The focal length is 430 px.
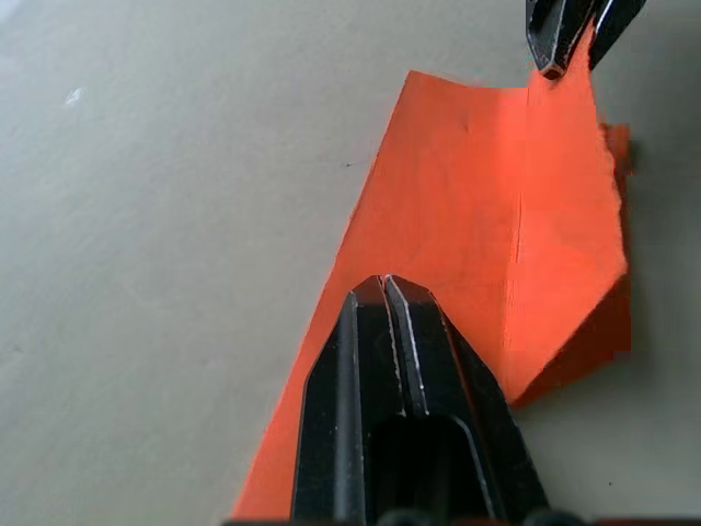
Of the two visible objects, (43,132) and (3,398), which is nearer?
(3,398)

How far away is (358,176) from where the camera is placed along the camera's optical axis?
127mm

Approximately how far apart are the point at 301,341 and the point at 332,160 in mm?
58

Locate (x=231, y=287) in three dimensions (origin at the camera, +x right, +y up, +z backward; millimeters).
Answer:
(-30, -6, -108)

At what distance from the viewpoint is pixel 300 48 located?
0.524 ft

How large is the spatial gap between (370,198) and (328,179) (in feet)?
0.049

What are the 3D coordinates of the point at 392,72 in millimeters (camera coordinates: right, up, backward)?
(15, 66, -151)

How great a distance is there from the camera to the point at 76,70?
0.156 metres

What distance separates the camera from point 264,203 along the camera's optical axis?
12.2 centimetres

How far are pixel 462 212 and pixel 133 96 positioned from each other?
11.9 cm

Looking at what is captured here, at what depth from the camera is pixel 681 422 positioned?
8.9cm

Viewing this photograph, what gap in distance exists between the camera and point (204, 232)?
0.117m

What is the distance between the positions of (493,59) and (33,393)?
0.170 meters

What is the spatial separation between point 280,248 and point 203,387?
3.9 centimetres

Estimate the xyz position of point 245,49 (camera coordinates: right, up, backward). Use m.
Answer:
(-0.039, 0.079, -0.160)

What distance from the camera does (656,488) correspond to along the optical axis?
0.272ft

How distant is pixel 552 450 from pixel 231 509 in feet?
0.211

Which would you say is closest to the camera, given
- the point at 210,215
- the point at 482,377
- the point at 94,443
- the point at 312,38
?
the point at 482,377

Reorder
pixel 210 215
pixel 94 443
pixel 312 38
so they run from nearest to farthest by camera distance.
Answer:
1. pixel 94 443
2. pixel 210 215
3. pixel 312 38

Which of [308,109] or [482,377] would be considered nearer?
[482,377]

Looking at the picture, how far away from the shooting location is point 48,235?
0.118 metres

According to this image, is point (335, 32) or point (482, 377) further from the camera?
point (335, 32)

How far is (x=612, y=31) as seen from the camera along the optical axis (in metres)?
0.104
